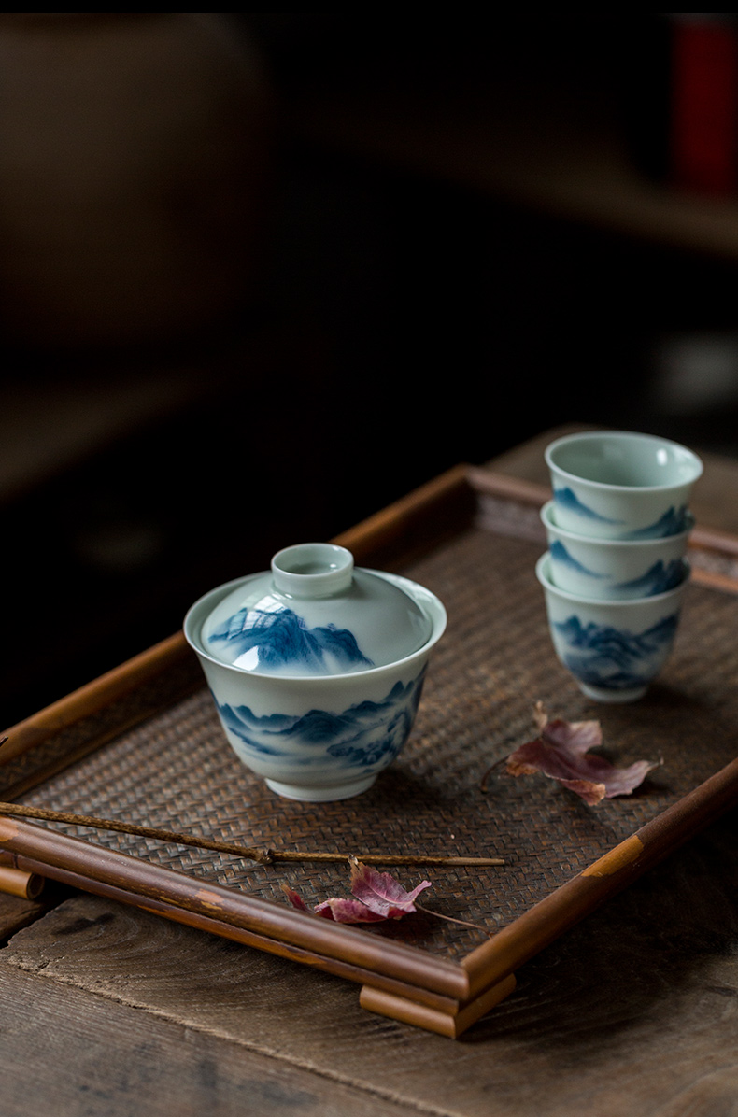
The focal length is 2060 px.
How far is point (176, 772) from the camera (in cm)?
80.8
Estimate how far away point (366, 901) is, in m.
0.72
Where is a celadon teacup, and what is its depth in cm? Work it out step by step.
Position in the image: (621, 484)
Edges: (550, 478), (691, 489)
Size in the image = √((691 − 550)² + (489 − 478)²) = 141 px
Real size ≈ 5.8 cm
Depth = focal length × real size ÷ size in the image = 2060 × 5.8 ÷ 141 = 84.7 cm
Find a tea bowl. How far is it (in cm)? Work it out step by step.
Position in the image: (316, 667)
Edges: (316, 544), (316, 801)
Size in the image = 801 − 544 = 257 px
Real size ≈ 9.5 cm
Depth = focal length × real size ÷ size in the image = 2060 × 9.5 ÷ 257 = 76.1 cm
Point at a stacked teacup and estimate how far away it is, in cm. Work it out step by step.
Position in the image: (617, 557)
Edges: (610, 701), (623, 431)
Size in the image = √((623 − 610)² + (701 − 431)²) = 270 px
Real size ≈ 11.1 cm
Depth = focal length × real size ÷ size in the image = 2060 × 11.1 ÷ 270 = 84.7 cm
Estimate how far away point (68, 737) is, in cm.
82.6
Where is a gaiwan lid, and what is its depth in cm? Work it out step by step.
Position in the image: (314, 616)
Edges: (205, 621), (425, 615)
Size in the image = √((425 − 205)² + (621 − 615)²) = 220 px
Real size ≈ 8.1 cm
Depth = focal length × real size ÷ size in the image = 2060 × 8.1 ÷ 220 = 75.8 cm
